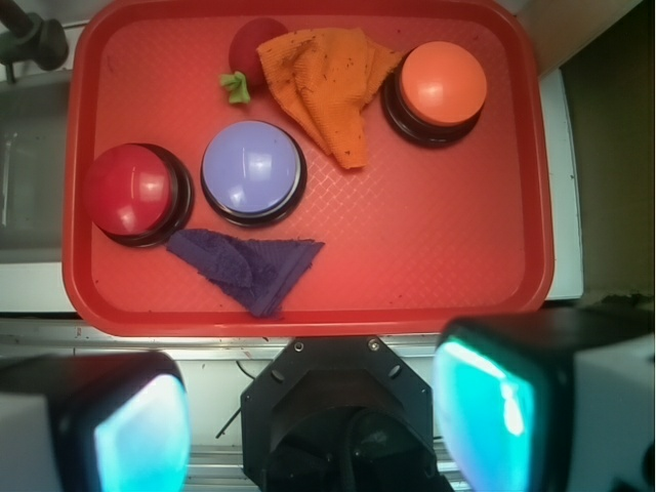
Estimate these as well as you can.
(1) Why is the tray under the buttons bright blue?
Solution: The tray under the buttons isn't blue; it is red.
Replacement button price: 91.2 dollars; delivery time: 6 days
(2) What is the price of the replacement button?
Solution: The replacement button costs 91.2 dollars.
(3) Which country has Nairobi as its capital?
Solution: Kenya
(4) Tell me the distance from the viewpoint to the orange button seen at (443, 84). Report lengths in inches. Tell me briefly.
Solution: Roughly 10.2 inches from the viewpoint.
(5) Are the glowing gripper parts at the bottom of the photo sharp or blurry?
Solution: Blurry
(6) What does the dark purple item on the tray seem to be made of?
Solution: Terry cloth or towel fabric
